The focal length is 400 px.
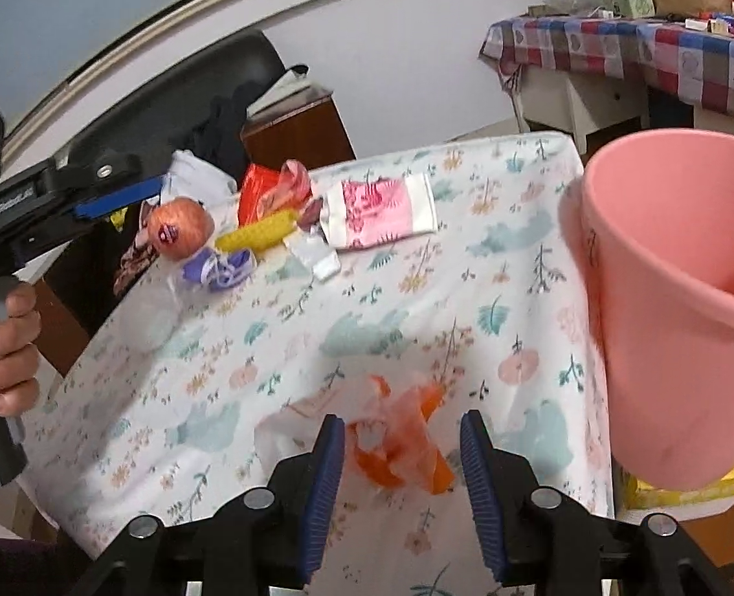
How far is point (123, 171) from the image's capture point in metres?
0.161

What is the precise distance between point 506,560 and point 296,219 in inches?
12.93

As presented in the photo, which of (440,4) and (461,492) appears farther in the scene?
(440,4)

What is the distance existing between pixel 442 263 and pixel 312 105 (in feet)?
1.686

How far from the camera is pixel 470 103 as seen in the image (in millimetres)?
1475

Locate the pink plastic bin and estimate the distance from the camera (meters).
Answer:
(723, 309), 0.112 meters

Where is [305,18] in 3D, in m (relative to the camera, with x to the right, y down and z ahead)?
(-0.235, -0.979, 1.136)

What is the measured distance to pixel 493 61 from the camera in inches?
54.20

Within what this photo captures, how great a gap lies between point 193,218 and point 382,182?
265 millimetres

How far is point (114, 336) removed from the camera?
0.394 meters

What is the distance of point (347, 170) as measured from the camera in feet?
1.422

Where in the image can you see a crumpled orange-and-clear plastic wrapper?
[400,445]

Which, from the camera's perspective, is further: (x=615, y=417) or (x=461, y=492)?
(x=615, y=417)

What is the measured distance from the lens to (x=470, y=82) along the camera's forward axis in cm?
141.8

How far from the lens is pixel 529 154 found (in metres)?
0.329

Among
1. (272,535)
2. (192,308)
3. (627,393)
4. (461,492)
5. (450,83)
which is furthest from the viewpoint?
(450,83)

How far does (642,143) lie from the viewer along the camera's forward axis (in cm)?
23.1

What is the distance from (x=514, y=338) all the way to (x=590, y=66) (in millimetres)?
1219

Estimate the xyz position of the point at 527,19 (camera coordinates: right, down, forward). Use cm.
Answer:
(56.7, -105.9, 113.3)
